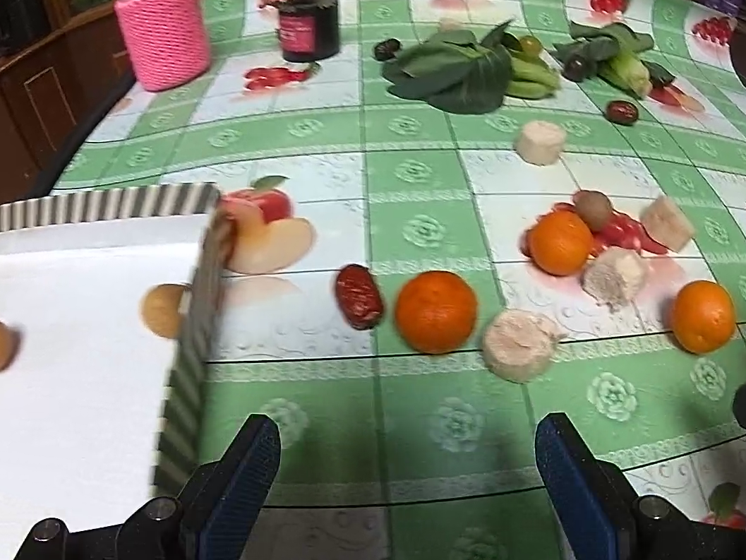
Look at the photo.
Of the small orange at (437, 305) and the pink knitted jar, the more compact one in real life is the small orange.
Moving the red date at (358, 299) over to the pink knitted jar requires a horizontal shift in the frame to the left.
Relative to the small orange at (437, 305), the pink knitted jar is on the left in the image.
